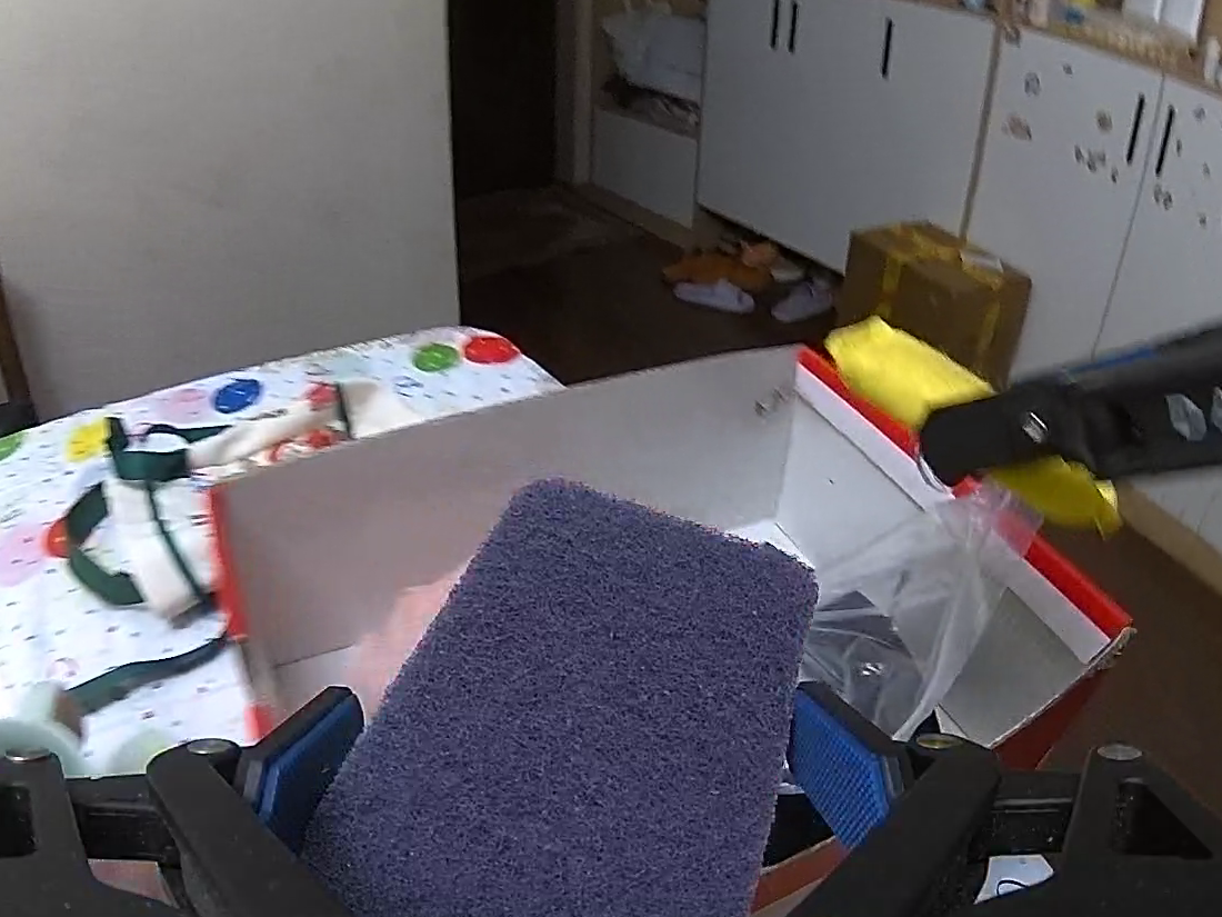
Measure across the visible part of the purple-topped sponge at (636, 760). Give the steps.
Actual size ≈ 6.1 cm
Edge pixels: (394, 682), (773, 805)
Apparent size = √((773 − 394)² + (805 − 682)²) = 398 px
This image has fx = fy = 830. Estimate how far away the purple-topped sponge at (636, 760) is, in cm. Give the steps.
Depth = focal length × actual size ÷ apparent size = 830 × 6.1 ÷ 398 = 12.7 cm
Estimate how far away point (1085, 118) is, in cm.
130.4
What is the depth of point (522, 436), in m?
0.334
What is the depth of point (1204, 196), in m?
1.147
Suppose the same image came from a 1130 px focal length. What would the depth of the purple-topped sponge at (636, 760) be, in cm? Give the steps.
Depth = focal length × actual size ÷ apparent size = 1130 × 6.1 ÷ 398 = 17.3 cm
